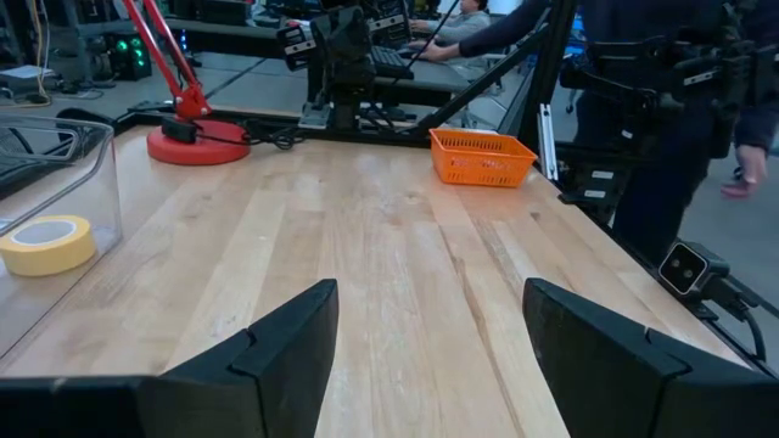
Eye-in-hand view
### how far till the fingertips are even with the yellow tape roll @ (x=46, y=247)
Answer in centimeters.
19.8

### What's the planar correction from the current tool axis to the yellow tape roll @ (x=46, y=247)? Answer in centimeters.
29.7 left, 7.4 down

